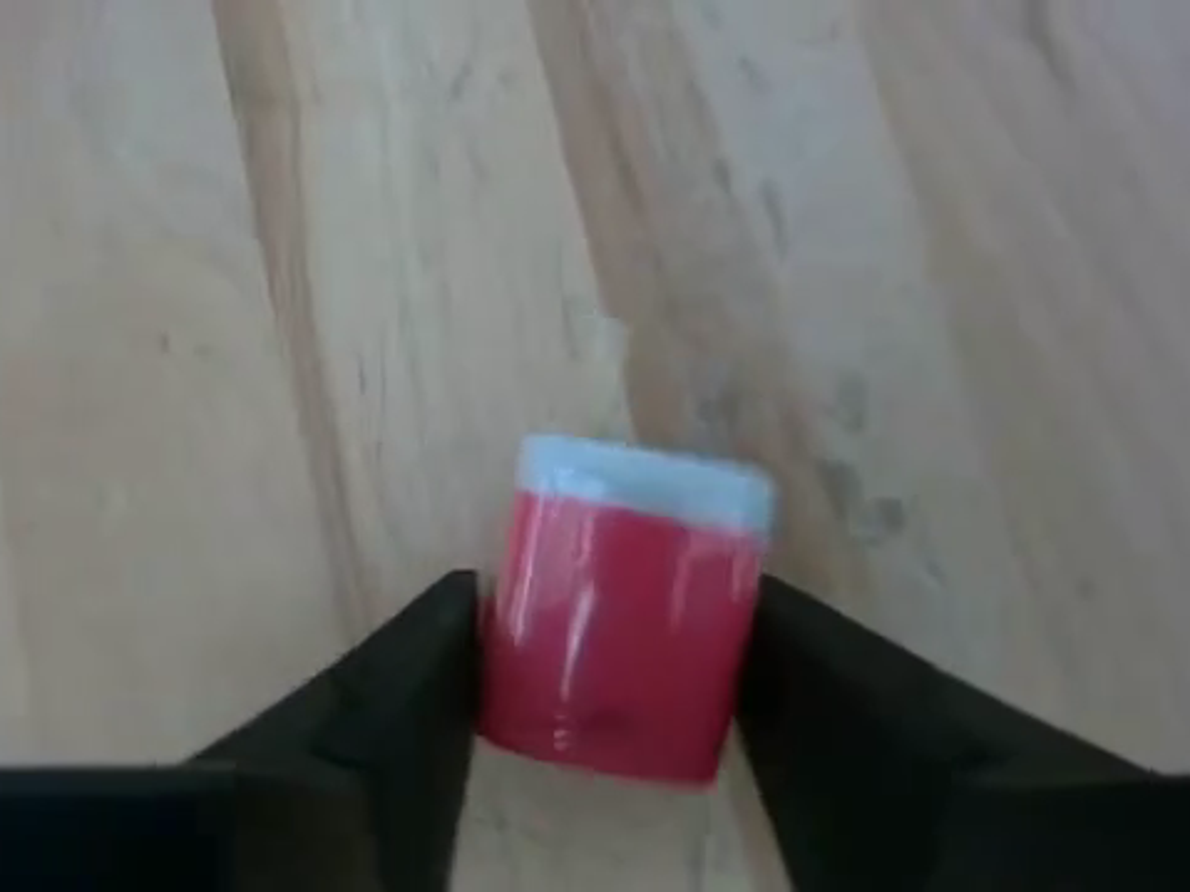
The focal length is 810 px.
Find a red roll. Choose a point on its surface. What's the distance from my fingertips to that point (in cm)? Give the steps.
Where the fingertips would meet: at (594, 597), depth ≈ 11.0 cm
Red roll: at (617, 624), depth ≈ 8.0 cm
Forward = object depth - fingertip depth = 8.0 - 11.0 = -3.0 cm
Right of the fingertips ≈ 0.0 cm
Down from the fingertips ≈ -0.2 cm
Distance = sqrt(forward^2 + right^2 + down^2) = sqrt((-3.0)^2 + 0.0^2 + (-0.2)^2) = 3.0 cm
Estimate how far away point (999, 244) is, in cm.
10.9
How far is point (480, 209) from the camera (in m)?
0.114
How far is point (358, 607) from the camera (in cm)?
11.0
